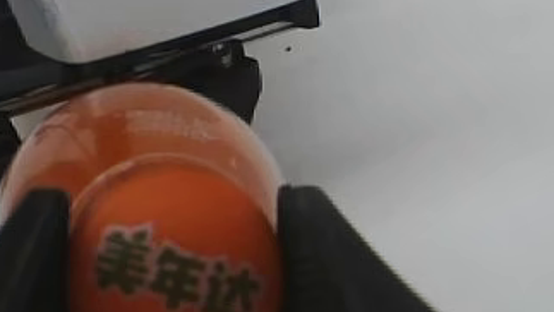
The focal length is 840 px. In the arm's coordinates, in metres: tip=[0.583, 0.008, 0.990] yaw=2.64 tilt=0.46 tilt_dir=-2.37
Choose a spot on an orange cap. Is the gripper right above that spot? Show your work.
Orange cap: pixel (172, 283)
Spot straight below the gripper: (177, 259)
Offset right in the picture ~ -0.003 m
Offset up in the picture ~ 0.001 m
Picture right, in the arm's axes = (cos(yaw), sin(yaw)) = (cos(2.64), sin(2.64)) = (-0.877, 0.481)
Picture up, in the arm's axes = (-sin(yaw), cos(yaw)) = (-0.481, -0.877)
Move = offset right * picture right + offset up * picture up = -0.003 * (-0.877, 0.481) + 0.001 * (-0.481, -0.877) = (0.002, -0.002) m
Target = tip + move = (0.583, 0.008) + (0.002, -0.002) = (0.585, 0.006) m
Length of the move = sqrt(0.002**2 + (-0.002)**2) = 0.003 m
Lined up (within 0.02 m)? 0.003 < 0.02, so yes
